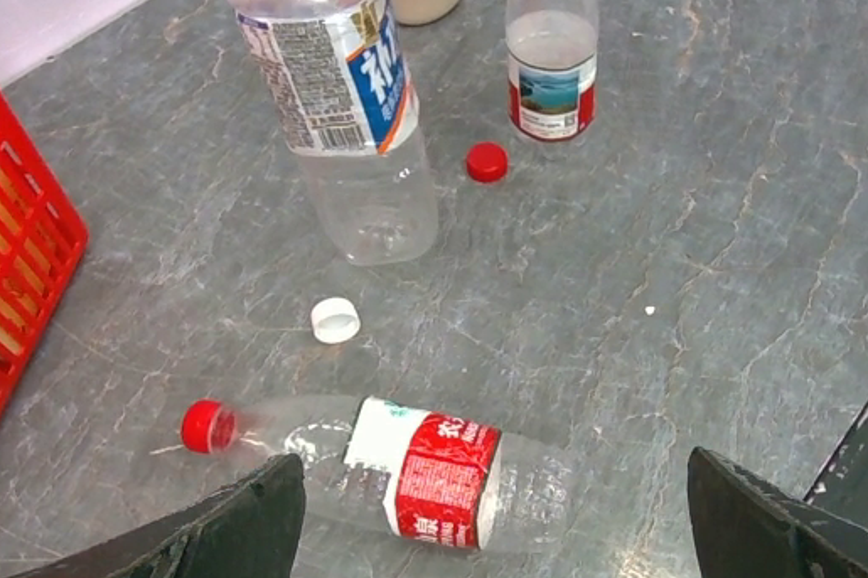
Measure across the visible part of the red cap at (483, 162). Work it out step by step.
True span ≈ 3.2 cm
Endpoints: (466, 162), (508, 162)
Apparent span = 508 - 466 = 42 px
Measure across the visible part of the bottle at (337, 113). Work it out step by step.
True span ≈ 6.7 cm
Endpoints: (284, 128), (414, 93)
Apparent span = sqrt((414 - 284)^2 + (128 - 93)^2) = 135 px
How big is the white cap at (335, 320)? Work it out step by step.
True span ≈ 3.1 cm
Endpoints: (312, 328), (356, 313)
Apparent span = sqrt((356 - 312)^2 + (328 - 313)^2) = 46 px
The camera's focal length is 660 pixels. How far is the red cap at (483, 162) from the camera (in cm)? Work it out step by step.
Distance = focal length * true span / apparent span = 660 * 3.2 / 42 = 50.3 cm
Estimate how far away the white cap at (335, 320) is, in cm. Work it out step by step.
Distance = focal length * true span / apparent span = 660 * 3.1 / 46 = 44.5 cm
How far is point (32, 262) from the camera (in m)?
0.421
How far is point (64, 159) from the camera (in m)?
0.522
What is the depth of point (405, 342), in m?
0.450
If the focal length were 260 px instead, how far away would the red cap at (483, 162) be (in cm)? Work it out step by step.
Distance = focal length * true span / apparent span = 260 * 3.2 / 42 = 19.8 cm
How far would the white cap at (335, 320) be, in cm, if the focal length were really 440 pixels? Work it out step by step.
Distance = focal length * true span / apparent span = 440 * 3.1 / 46 = 29.7 cm
